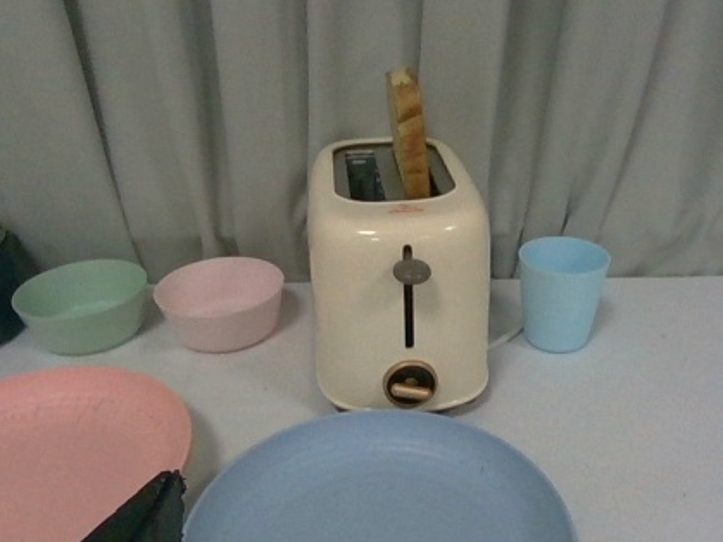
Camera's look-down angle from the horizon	27 degrees
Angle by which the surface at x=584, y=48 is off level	89 degrees
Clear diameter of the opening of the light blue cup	6.5 cm
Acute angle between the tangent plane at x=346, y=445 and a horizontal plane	36 degrees
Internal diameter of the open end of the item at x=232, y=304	10.6 cm
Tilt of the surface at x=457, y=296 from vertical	5 degrees
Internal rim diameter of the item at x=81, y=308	10.6 cm
